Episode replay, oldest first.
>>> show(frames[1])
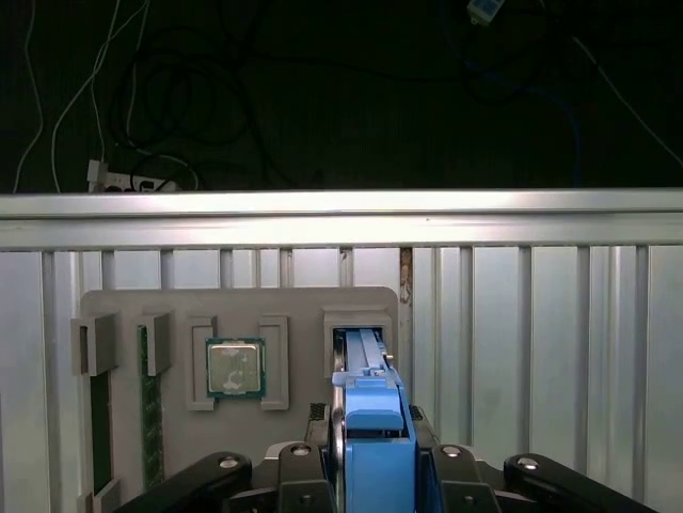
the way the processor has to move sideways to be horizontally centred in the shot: right.
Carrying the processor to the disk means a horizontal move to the right in the frame.
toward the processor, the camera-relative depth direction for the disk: farther
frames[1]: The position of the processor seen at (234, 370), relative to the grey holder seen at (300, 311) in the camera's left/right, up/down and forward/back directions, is 40mm left, 35mm down and 11mm back.
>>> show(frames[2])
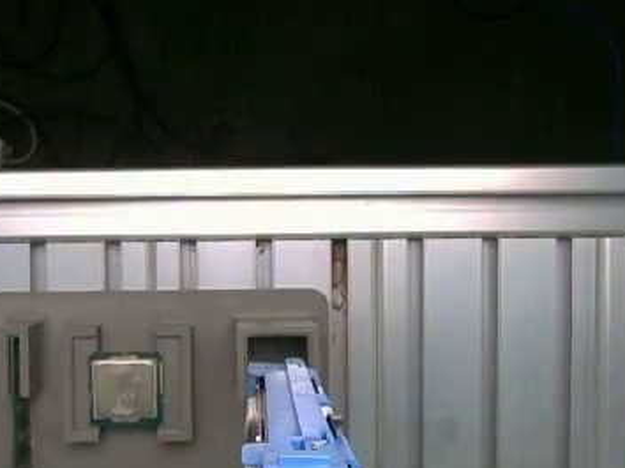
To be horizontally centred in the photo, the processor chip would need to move right.
